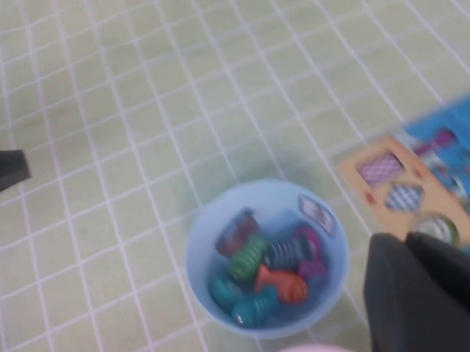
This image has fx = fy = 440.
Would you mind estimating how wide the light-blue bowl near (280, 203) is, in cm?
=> 12 centimeters
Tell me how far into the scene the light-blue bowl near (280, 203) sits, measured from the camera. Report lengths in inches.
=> 15 inches
